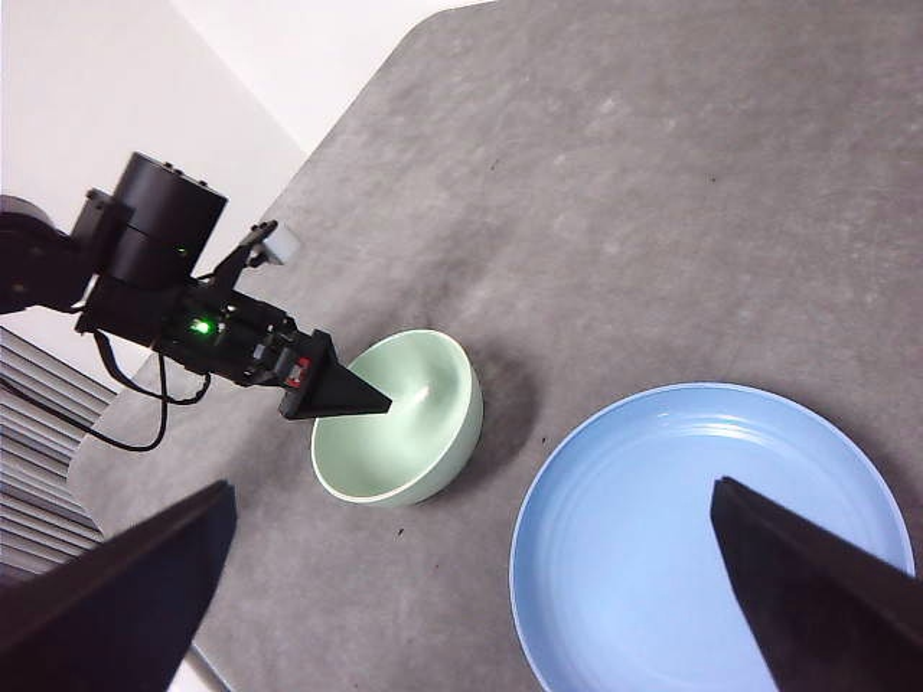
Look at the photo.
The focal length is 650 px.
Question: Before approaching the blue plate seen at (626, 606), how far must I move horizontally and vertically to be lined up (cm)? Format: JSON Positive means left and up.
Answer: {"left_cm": -8.2, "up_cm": -18.8}

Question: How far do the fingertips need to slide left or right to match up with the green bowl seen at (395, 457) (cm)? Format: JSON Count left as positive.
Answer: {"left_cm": 5.9}

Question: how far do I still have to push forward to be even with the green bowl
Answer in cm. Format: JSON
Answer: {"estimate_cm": 32.4}

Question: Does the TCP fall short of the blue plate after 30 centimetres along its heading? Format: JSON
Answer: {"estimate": false}

